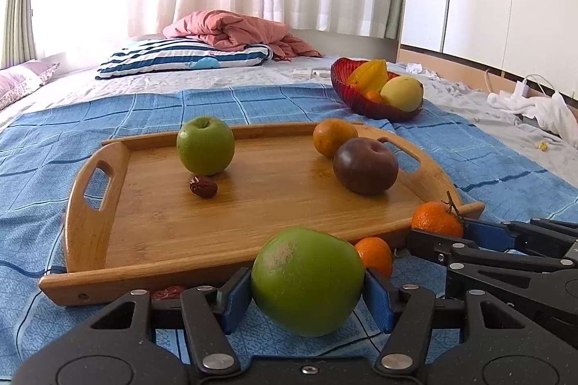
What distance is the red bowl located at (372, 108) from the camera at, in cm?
57.3cm.
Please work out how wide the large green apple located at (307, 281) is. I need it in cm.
5.1cm.
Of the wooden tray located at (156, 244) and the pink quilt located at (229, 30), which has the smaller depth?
The wooden tray.
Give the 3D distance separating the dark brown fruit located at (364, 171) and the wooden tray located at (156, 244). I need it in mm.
195mm.
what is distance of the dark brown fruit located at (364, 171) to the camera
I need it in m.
0.286m.
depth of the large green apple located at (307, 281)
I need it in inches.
4.9in.
